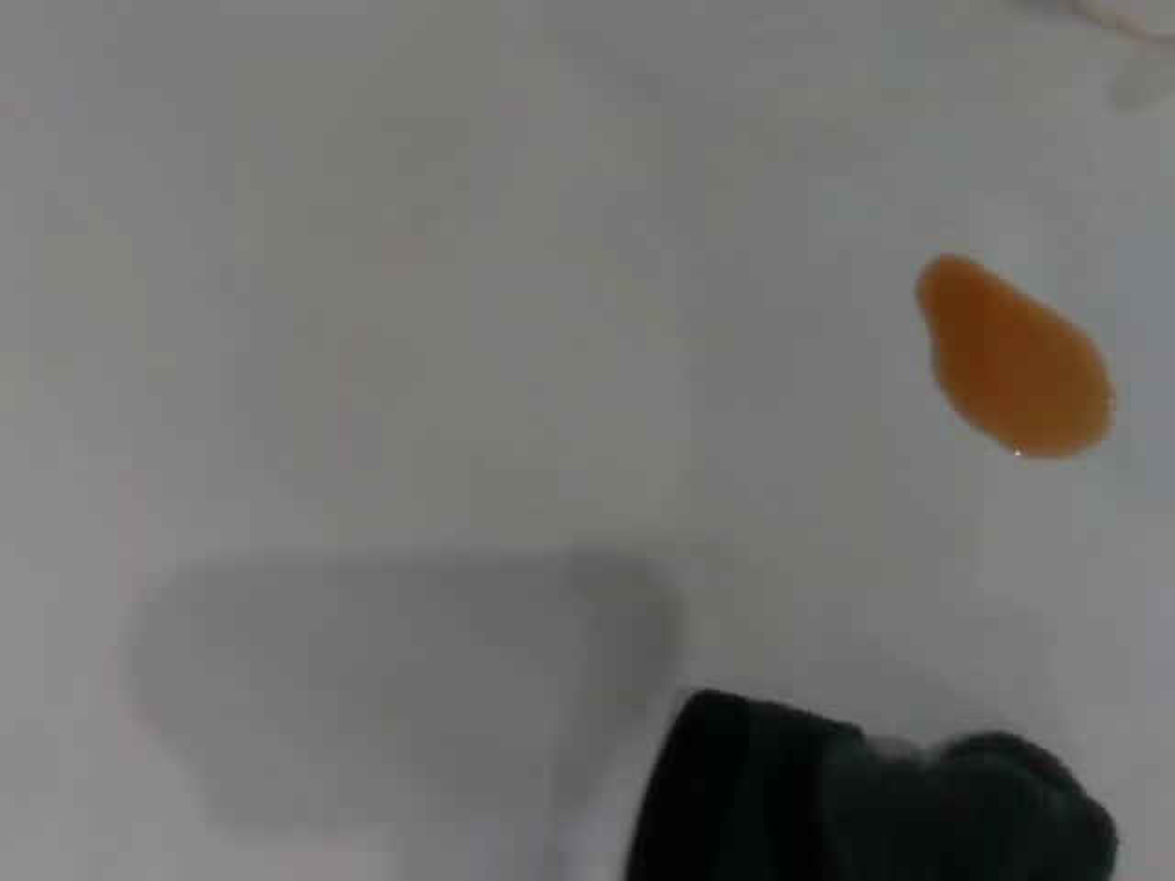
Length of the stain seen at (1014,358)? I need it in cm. Approximately 4.7 centimetres.
